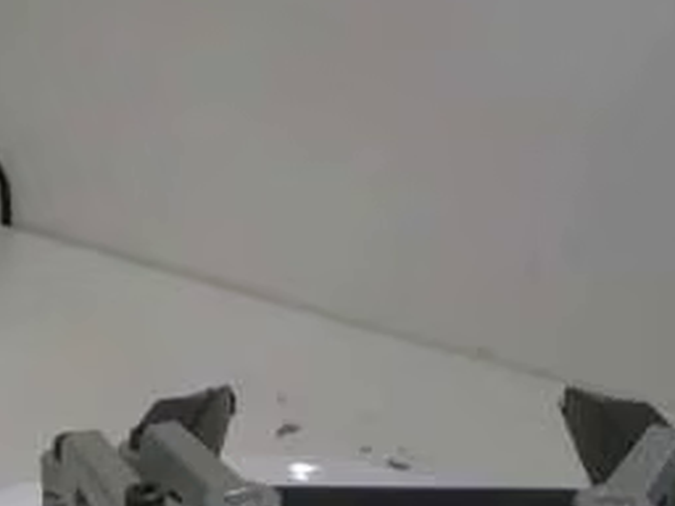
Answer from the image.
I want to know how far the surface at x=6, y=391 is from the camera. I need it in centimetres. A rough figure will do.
Around 41 cm.

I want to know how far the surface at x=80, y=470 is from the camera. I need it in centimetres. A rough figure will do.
Around 17 cm.

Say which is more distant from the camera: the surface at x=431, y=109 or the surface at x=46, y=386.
The surface at x=431, y=109.

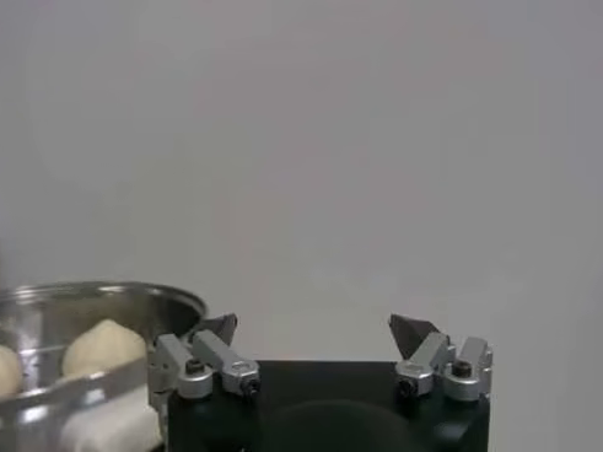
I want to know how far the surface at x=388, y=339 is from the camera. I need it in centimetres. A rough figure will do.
Around 49 cm.

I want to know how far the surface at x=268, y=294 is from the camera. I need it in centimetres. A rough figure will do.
Around 57 cm.

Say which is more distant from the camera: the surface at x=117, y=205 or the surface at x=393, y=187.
The surface at x=117, y=205.

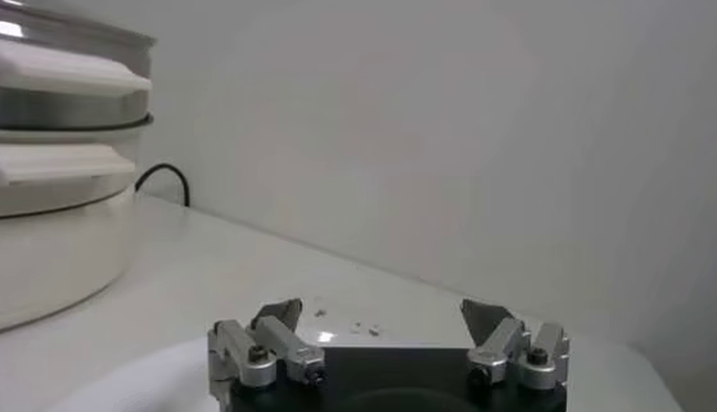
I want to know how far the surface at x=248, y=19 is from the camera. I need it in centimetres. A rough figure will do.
Around 55 cm.

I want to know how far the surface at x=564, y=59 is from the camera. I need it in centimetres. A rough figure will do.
Around 44 cm.

